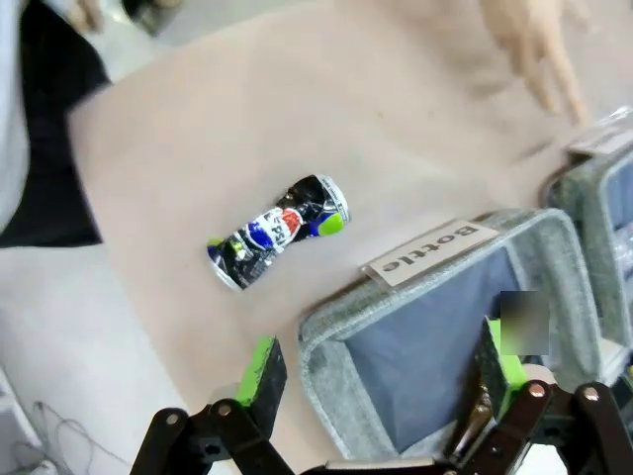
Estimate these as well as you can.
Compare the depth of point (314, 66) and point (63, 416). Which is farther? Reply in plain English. Point (63, 416) is more distant.
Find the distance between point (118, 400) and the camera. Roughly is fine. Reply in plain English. About 105 centimetres.
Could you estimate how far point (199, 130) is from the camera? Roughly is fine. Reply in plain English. I'd estimate 34 centimetres.
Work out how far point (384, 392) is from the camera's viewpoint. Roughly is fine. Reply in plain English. Estimated at 34 centimetres.
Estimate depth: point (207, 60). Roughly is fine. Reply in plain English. 34 centimetres.
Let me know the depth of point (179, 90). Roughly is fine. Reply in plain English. 34 centimetres from the camera.
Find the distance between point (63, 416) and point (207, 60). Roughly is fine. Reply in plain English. Somewhere around 140 centimetres.
